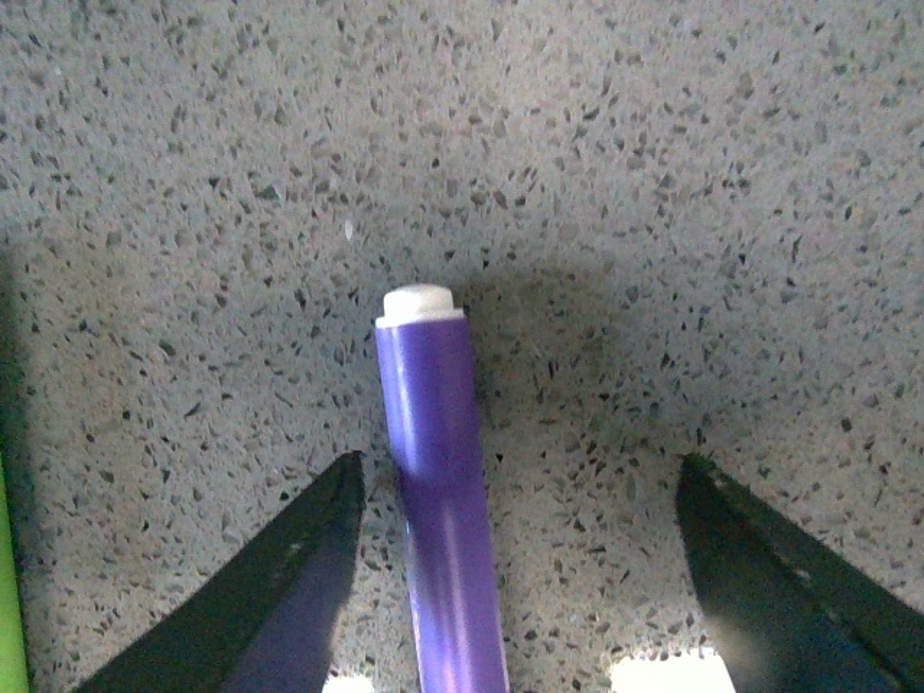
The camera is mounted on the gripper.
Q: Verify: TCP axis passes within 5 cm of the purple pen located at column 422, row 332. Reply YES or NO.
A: YES
